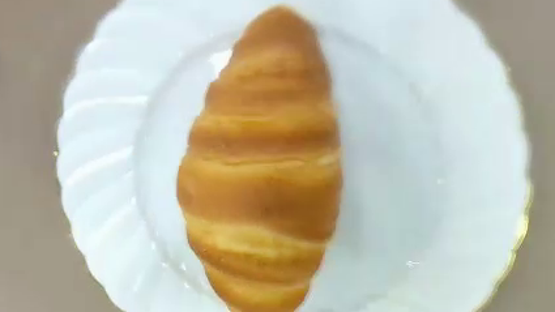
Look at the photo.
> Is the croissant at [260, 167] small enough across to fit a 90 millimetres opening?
yep
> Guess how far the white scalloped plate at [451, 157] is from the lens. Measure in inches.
7.5 inches
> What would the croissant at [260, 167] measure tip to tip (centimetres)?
12.1 centimetres
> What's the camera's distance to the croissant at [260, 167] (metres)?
0.169 metres
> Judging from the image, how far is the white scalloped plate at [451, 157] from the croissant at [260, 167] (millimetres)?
88 millimetres
